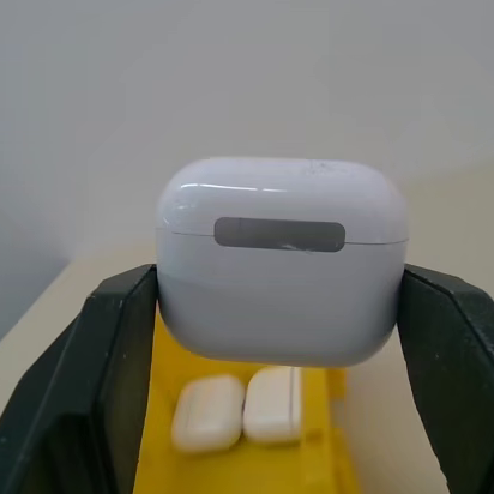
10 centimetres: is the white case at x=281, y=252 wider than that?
nope
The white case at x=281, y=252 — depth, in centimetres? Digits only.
8.8
